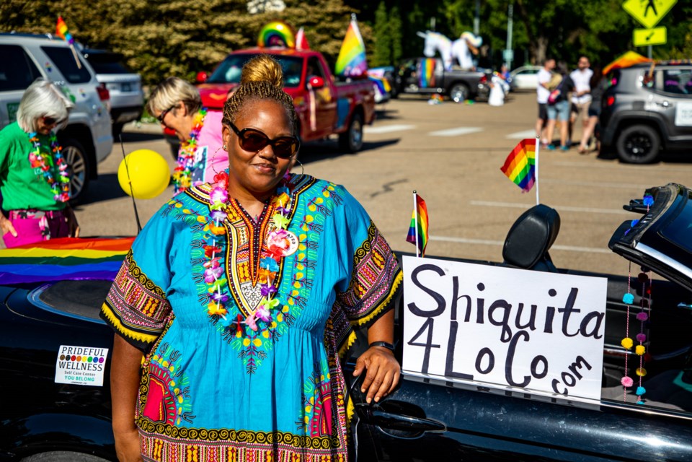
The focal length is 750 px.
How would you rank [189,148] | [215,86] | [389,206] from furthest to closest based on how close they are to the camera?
[215,86]
[389,206]
[189,148]

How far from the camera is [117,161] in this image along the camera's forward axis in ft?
43.0

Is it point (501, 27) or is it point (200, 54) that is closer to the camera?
point (200, 54)

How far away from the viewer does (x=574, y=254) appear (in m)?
7.46

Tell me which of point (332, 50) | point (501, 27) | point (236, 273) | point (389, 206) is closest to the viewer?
point (236, 273)

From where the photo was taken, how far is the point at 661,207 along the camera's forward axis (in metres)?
2.77

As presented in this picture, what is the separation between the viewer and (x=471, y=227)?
8602 mm

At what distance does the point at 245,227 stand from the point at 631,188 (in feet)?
33.1

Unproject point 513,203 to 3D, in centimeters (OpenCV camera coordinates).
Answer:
(222, -37, 995)

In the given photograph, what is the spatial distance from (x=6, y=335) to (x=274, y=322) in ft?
4.19

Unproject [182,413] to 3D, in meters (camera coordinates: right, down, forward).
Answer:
(-0.46, 0.51, 2.10)

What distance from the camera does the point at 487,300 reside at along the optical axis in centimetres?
254

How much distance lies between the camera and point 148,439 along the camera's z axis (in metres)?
2.14

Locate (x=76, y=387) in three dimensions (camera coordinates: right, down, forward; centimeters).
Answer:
(-95, 55, 264)

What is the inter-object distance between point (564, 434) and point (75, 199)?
826 cm

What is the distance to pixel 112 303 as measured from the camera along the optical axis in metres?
2.14

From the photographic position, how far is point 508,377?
2.52 m

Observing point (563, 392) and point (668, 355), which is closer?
point (563, 392)

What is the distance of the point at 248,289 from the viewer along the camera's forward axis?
2.11 m

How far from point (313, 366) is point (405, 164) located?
11.3 metres

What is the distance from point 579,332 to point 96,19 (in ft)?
62.4

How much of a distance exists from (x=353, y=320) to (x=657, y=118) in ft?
39.7

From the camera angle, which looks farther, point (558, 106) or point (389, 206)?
point (558, 106)
